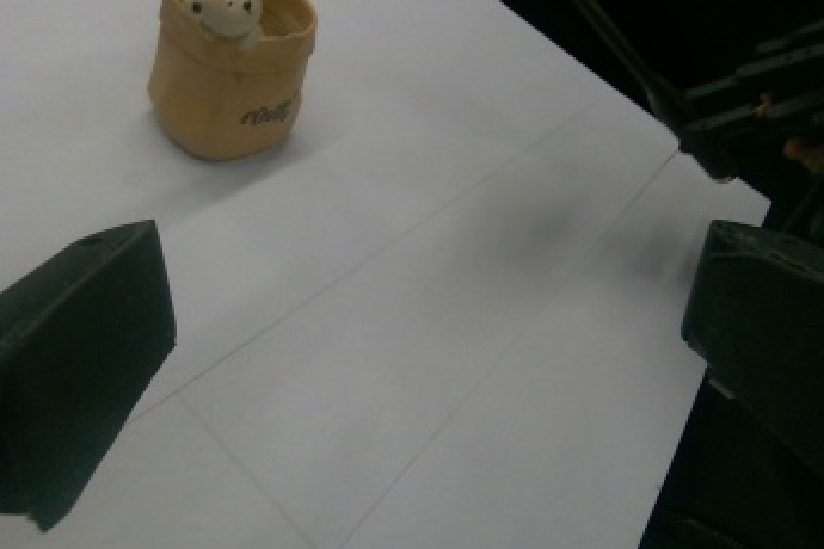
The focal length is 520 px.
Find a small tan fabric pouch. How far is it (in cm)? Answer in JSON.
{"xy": [237, 79], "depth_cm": 26.1}
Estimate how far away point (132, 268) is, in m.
0.074
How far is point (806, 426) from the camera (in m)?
0.068
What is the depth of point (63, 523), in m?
0.178
